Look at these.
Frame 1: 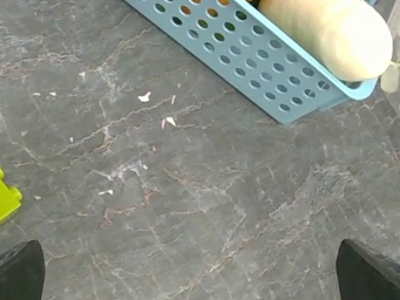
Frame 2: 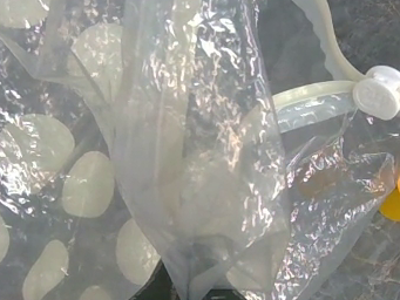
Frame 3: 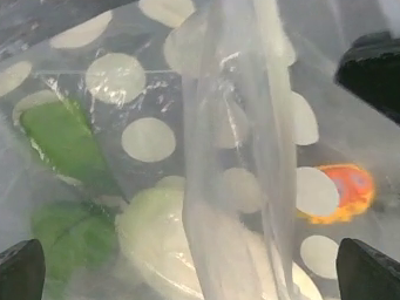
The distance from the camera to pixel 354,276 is 13.4 cm.
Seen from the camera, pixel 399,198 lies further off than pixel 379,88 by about 27.0 cm.
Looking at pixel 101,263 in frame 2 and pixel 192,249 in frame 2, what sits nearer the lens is pixel 192,249 in frame 2.
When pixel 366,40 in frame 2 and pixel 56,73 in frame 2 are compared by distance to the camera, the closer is pixel 56,73 in frame 2.
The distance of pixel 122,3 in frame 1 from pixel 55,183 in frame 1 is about 14.8 cm.
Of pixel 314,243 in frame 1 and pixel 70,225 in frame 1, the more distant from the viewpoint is pixel 314,243 in frame 1.
